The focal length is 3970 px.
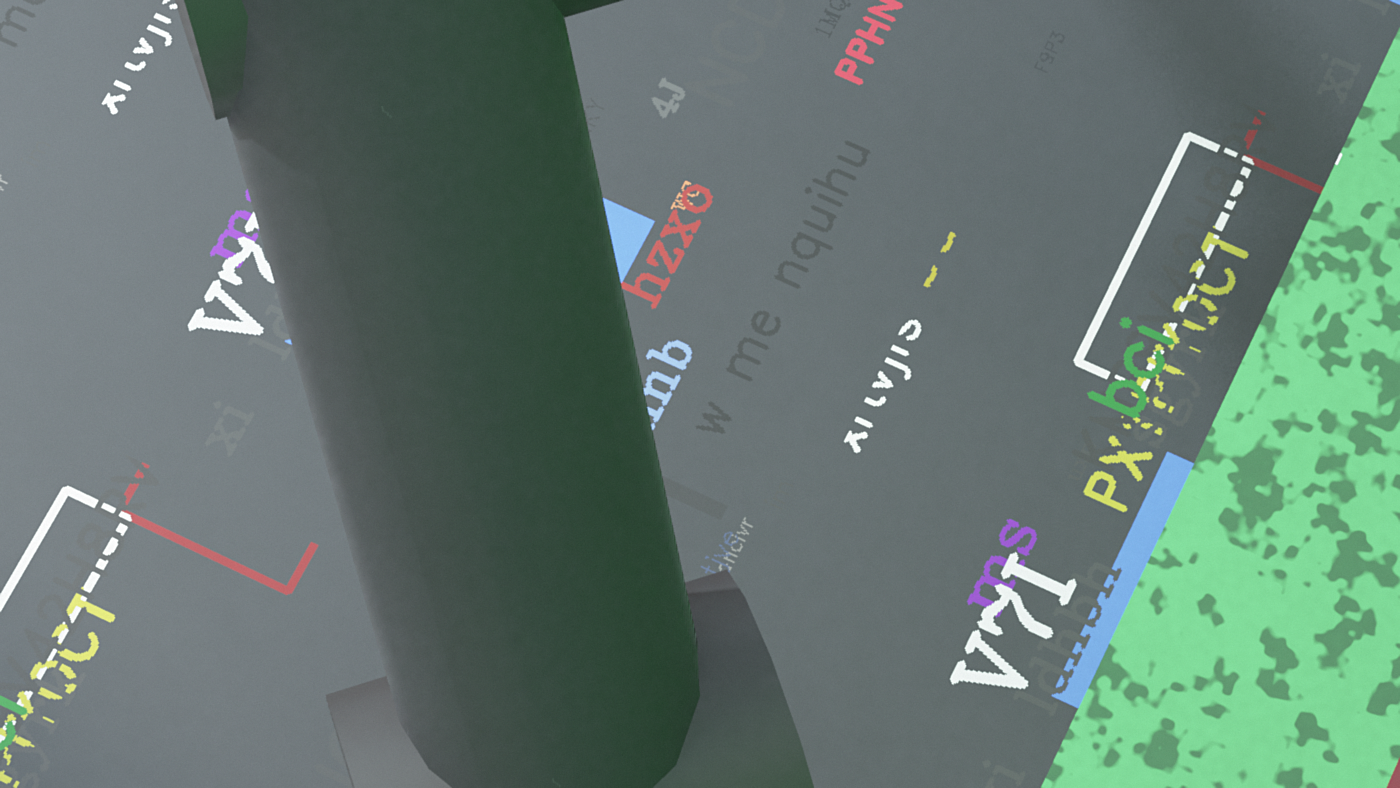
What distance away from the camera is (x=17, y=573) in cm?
73.4

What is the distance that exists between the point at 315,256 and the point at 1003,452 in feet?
0.892

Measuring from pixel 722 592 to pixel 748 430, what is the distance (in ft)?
0.554

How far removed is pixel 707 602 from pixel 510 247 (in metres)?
0.098

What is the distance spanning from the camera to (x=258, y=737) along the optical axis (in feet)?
2.372

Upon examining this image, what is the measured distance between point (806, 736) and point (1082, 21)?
0.510 ft

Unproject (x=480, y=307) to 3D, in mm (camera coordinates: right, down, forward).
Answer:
(-27, -11, 496)

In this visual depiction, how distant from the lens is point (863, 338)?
75.2 cm

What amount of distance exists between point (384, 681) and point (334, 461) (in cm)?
6.1

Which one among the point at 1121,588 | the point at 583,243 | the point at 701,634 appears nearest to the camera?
the point at 583,243

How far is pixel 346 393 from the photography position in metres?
0.510

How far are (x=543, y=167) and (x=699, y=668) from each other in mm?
102

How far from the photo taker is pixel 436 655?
1.763 ft

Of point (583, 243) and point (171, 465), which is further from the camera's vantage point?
point (171, 465)

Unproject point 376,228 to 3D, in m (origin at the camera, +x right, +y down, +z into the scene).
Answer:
(-0.040, -0.020, 0.487)

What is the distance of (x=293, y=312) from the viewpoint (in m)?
0.509

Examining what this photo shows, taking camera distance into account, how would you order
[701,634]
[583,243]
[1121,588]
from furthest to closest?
[1121,588] > [701,634] > [583,243]

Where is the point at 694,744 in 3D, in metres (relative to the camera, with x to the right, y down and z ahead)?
(-0.001, 0.049, 0.560)

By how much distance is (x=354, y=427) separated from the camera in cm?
51.4

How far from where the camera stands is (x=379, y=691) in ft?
1.885

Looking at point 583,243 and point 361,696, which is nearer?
point 583,243

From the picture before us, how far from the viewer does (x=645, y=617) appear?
54.1cm
